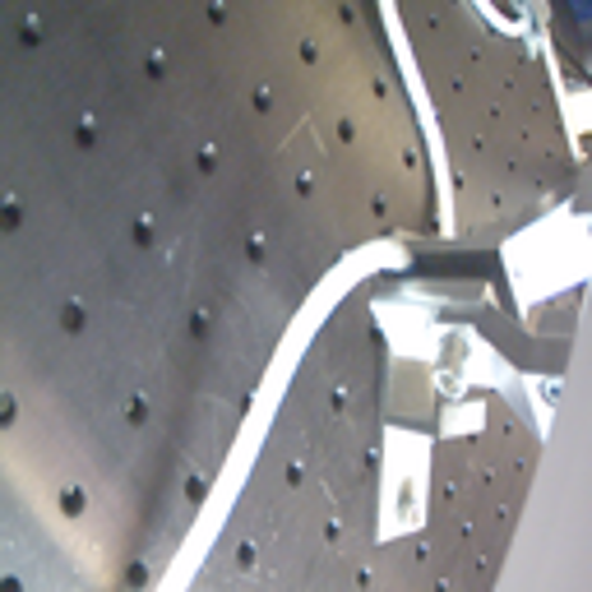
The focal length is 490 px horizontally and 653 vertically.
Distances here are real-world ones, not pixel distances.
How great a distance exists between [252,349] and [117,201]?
0.050 metres

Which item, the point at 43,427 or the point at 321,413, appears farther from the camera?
the point at 321,413

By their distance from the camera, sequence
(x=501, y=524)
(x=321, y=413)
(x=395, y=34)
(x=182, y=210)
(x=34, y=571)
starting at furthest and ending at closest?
(x=501, y=524) > (x=395, y=34) > (x=321, y=413) > (x=182, y=210) > (x=34, y=571)

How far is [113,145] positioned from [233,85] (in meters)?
0.040

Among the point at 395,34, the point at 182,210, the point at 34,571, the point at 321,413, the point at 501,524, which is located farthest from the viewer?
the point at 501,524

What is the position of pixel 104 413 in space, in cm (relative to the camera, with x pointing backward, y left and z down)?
(-11.5, 4.7, 2.2)

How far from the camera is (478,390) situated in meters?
0.215

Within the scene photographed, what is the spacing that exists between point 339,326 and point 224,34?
8.0 centimetres

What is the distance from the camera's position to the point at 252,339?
0.142 m

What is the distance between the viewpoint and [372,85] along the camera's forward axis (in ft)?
0.569

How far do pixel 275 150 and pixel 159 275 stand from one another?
0.156 ft

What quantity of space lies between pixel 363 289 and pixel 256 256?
0.146ft

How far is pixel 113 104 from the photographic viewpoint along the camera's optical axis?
11.6cm

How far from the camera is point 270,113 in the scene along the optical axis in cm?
14.6

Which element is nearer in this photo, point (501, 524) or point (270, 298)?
point (270, 298)

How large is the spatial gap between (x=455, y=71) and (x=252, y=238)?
12.7 cm

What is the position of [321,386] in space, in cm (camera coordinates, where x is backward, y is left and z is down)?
(-15.7, -1.0, 2.2)

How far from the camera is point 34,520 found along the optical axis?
0.103 m

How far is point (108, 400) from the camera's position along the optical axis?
11.6 cm

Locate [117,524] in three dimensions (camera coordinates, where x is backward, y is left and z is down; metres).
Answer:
(-0.116, 0.045, 0.045)

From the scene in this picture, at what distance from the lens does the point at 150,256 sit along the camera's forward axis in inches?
4.84

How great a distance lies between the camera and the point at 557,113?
0.283 metres

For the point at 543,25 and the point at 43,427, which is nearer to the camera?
the point at 43,427
